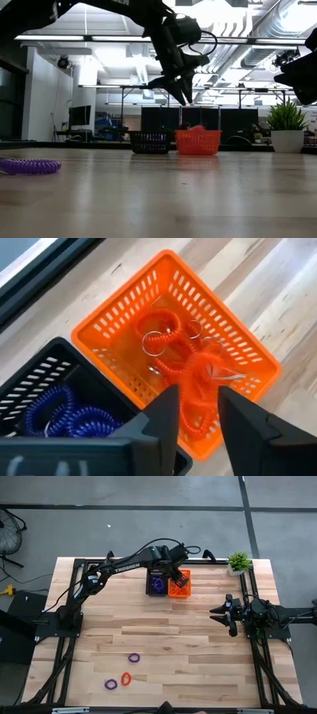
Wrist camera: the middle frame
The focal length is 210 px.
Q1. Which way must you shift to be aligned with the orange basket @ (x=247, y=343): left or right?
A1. right

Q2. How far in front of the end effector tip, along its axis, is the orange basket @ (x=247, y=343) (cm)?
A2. 9.6 centimeters

